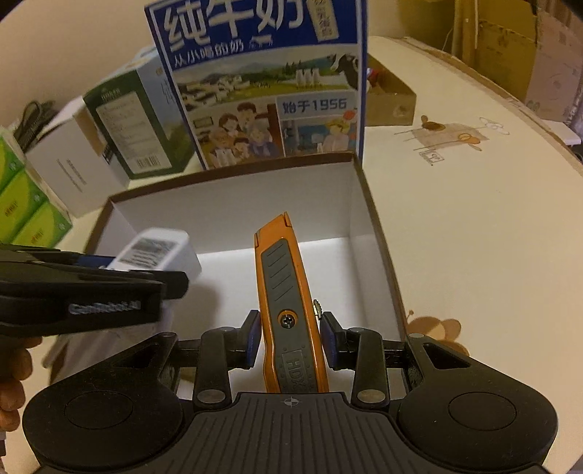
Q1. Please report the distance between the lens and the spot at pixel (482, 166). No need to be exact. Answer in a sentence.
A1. The scene depth at the spot at pixel (482, 166) is 36 cm.

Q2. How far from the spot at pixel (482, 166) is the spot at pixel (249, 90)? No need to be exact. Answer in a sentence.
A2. A string stretched from the spot at pixel (249, 90) to the spot at pixel (482, 166) would measure 38 cm.

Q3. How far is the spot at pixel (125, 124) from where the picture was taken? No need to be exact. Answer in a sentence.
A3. The spot at pixel (125, 124) lies at roughly 34 cm from the camera.

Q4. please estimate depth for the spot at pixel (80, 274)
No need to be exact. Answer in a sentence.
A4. The picture puts the spot at pixel (80, 274) at a depth of 8 cm.

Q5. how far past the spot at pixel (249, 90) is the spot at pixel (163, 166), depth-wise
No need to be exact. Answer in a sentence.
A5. The additional distance from the camera to the spot at pixel (163, 166), beyond the spot at pixel (249, 90), is 15 cm.

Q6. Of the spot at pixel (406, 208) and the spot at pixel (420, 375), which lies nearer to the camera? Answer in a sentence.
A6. Out of the spot at pixel (406, 208) and the spot at pixel (420, 375), closest to the camera is the spot at pixel (420, 375).

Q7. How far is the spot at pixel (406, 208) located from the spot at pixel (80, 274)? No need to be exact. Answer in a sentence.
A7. Measured in 3D, the distance from the spot at pixel (406, 208) to the spot at pixel (80, 274) is 34 cm.

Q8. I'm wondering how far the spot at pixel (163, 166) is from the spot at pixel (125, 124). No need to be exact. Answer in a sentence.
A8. Going straight from the spot at pixel (125, 124) to the spot at pixel (163, 166) covers 10 cm.

